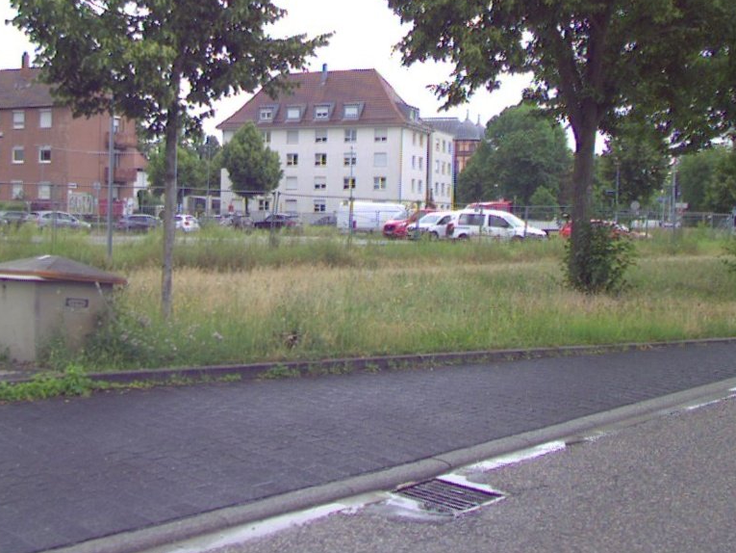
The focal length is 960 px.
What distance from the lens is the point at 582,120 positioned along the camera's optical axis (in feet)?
59.8

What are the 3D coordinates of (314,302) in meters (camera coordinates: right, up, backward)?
(-0.73, -0.32, -12.53)

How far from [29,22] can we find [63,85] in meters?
0.88

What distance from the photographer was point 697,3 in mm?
19412

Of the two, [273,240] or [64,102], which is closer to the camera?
[64,102]

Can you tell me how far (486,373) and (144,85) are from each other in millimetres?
4305

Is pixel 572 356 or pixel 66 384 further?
pixel 572 356

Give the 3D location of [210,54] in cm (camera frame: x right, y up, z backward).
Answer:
(-191, 259, -1134)

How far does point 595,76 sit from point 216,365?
11.8 meters

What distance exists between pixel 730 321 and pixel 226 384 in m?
9.10

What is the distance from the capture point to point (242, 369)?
8.70 meters

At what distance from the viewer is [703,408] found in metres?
8.88

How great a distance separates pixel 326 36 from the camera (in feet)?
38.7

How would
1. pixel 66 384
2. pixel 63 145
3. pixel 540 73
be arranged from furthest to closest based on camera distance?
pixel 63 145
pixel 540 73
pixel 66 384

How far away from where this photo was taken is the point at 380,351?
9951 millimetres

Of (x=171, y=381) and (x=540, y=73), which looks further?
(x=540, y=73)

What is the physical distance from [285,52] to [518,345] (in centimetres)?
417

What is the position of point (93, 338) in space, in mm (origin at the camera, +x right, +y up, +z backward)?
(-2466, -550, -8373)

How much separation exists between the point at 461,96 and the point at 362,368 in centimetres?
1145

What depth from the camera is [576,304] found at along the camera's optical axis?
15007 millimetres

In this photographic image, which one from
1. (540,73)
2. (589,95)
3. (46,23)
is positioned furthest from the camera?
(540,73)

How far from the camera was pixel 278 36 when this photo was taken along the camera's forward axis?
12191mm

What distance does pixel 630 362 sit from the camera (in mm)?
10869
